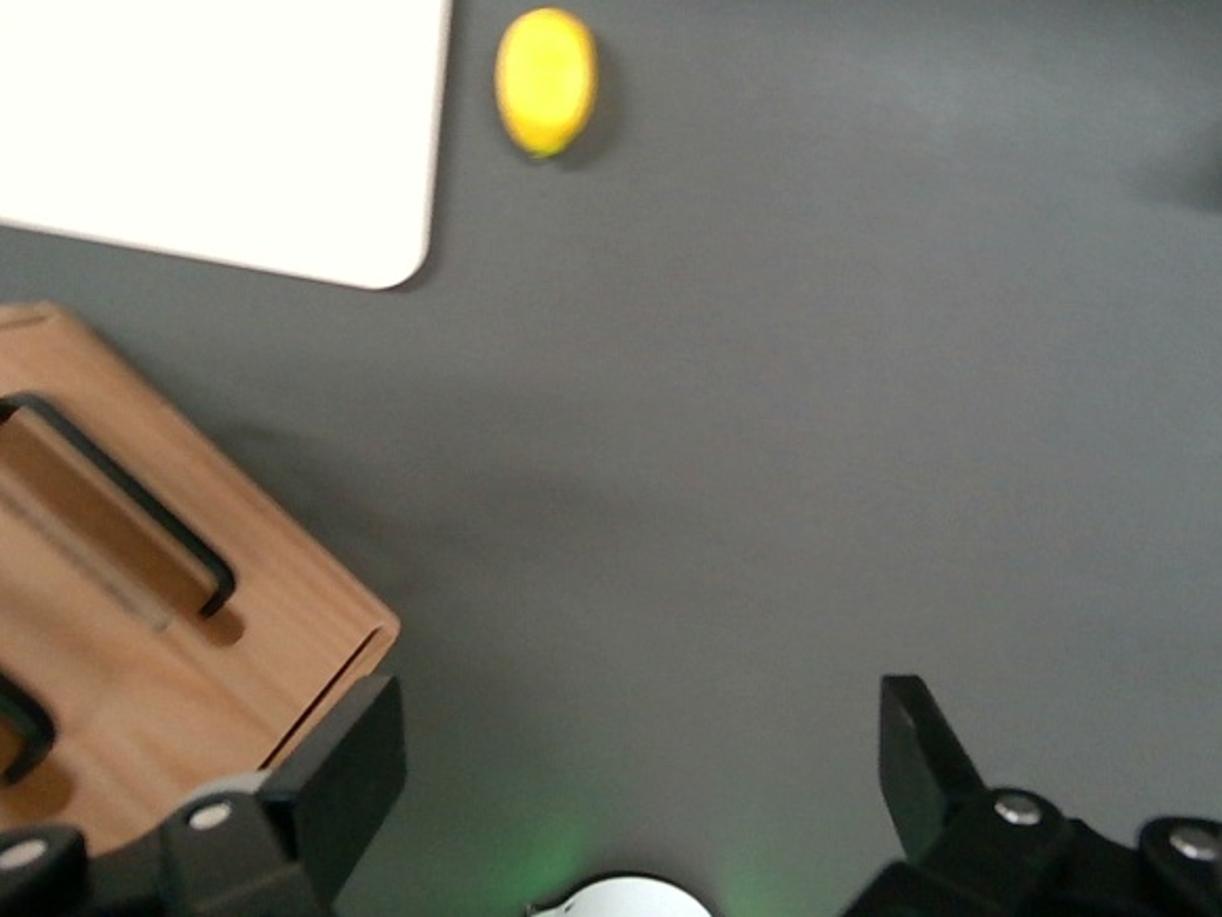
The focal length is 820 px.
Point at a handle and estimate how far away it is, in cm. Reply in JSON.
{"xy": [22, 401], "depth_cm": 45.6}
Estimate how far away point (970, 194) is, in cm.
53.2
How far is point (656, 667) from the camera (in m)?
0.631
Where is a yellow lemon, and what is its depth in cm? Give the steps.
Location: (544, 57)
Opposite edges: (545, 9), (545, 157)
Size in pixels = 157 - 9 = 148 px
Actual size ≈ 8.5 cm
Distance = focal length × actual size / size in pixels = 820 × 8.5 / 148 = 47.1 cm
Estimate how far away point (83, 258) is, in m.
0.563
